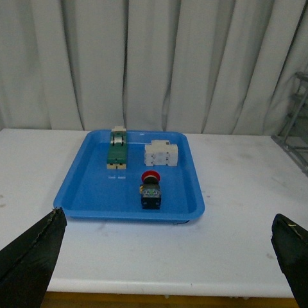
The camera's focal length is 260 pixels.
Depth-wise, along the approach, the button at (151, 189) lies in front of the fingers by 305 millimeters.
